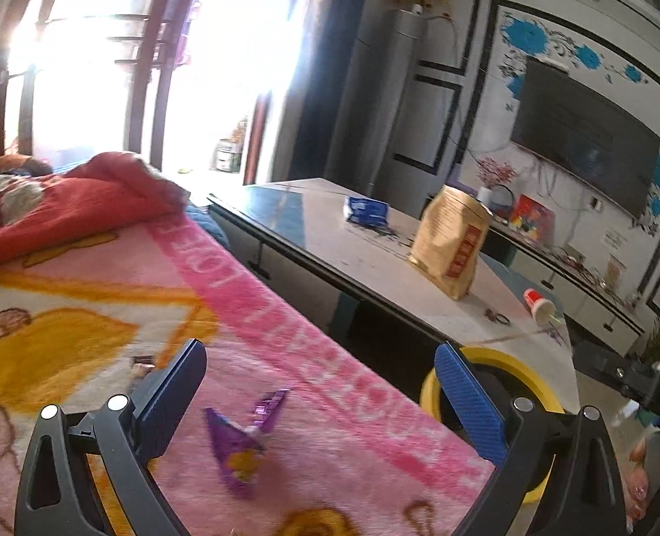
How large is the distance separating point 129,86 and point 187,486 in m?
1.636

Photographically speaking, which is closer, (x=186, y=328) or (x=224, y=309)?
(x=186, y=328)

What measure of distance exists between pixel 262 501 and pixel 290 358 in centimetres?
13.5

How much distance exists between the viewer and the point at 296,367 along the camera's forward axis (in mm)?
243

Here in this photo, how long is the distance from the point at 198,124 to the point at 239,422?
2.545 metres

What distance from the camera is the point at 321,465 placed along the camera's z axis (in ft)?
0.548

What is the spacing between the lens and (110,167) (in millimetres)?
370

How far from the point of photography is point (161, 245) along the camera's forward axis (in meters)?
0.342

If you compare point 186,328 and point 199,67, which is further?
point 199,67

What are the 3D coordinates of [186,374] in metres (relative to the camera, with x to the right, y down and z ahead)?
(-0.051, 0.038, 0.088)

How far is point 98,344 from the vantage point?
186mm

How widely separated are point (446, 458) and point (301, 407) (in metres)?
0.133

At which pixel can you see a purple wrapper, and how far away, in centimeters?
[242,442], 14.4 centimeters

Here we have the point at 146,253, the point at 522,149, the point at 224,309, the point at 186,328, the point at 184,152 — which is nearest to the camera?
the point at 186,328

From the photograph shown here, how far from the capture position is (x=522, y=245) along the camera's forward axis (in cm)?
152.3

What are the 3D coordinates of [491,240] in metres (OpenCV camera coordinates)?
(1.055, -0.176, 1.629)

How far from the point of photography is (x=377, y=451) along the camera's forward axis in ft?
0.609

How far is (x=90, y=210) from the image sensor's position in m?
0.301

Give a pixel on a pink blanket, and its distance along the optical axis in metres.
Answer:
(304,350), 0.263 metres
